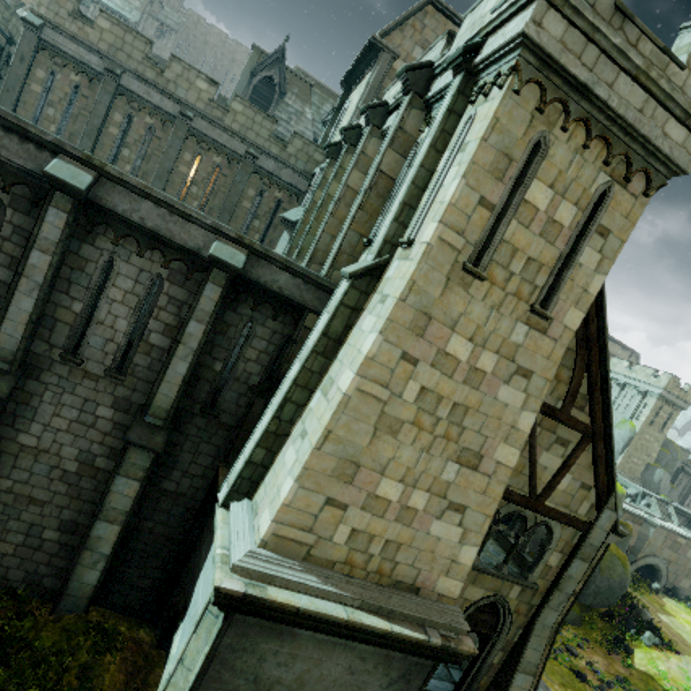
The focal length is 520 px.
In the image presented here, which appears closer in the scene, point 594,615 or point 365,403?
point 365,403

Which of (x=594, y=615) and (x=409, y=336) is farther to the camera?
(x=594, y=615)

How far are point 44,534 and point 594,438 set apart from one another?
1382cm

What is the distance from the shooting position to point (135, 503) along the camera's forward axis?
1208 centimetres

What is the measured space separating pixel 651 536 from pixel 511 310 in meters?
37.5

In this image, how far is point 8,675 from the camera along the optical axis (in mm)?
10207

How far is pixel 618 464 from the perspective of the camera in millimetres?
48309

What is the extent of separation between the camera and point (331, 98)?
52354 millimetres

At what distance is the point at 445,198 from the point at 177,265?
20.9 ft

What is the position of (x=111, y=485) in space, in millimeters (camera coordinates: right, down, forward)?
(-5330, 3274, 11958)

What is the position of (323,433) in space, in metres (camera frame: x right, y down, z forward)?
(-0.36, 1.56, 8.87)

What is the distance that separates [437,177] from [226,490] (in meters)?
7.42

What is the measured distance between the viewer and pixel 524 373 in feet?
31.8

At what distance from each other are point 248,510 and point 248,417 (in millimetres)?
3369

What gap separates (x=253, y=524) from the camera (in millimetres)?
9556

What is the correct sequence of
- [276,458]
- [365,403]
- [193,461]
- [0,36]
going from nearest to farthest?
[365,403] < [276,458] < [193,461] < [0,36]

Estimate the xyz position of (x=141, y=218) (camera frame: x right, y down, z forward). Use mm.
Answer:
(-4274, -2608, 11746)

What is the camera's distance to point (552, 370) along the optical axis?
388 inches

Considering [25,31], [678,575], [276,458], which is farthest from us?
[678,575]

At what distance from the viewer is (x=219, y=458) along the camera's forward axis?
13.1m

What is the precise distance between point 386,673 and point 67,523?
8342 mm

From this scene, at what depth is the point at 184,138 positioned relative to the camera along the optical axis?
1023 inches
